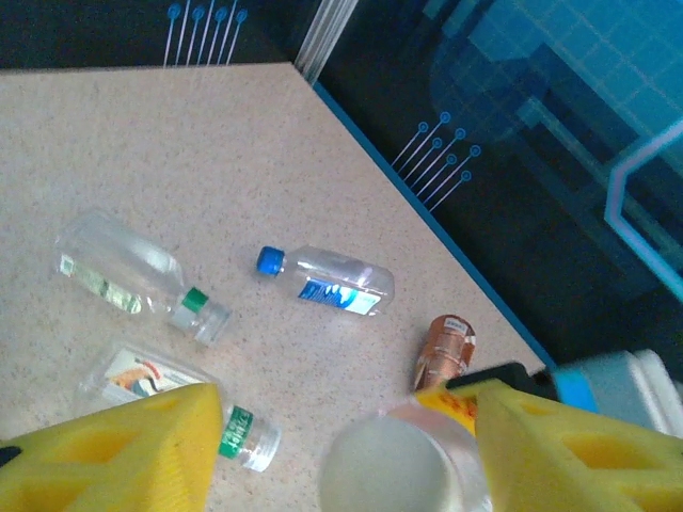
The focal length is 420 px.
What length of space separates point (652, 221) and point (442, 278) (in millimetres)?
281

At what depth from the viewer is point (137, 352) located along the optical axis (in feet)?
1.062

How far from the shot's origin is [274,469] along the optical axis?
0.380 metres

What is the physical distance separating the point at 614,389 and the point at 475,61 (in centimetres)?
58.8

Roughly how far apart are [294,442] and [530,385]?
28.2cm

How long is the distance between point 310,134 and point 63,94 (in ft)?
1.116

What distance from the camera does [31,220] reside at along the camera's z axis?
0.398 meters

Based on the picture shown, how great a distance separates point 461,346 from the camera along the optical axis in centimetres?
49.8

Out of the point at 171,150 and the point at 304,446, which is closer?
the point at 304,446

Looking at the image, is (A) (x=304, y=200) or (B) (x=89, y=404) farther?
(A) (x=304, y=200)

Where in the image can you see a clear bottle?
(238, 432)

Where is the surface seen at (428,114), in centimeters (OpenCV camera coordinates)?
(14.3, -23.1, 68.1)

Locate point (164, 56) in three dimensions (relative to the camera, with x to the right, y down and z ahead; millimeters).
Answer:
(-254, -287, 592)

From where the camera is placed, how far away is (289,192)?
588 millimetres

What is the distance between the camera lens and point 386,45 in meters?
0.686

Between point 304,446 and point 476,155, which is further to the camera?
point 476,155

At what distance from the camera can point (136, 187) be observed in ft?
1.554

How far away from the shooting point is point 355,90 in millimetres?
760
